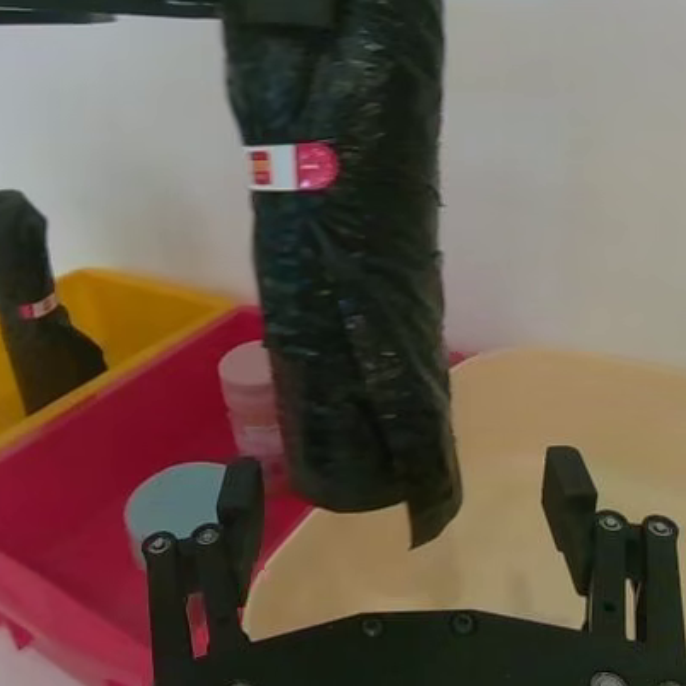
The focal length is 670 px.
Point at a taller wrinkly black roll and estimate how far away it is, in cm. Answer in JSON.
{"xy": [348, 260], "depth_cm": 15.0}
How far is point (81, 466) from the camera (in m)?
0.377
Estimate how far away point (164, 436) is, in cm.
42.6
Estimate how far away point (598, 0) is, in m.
0.296
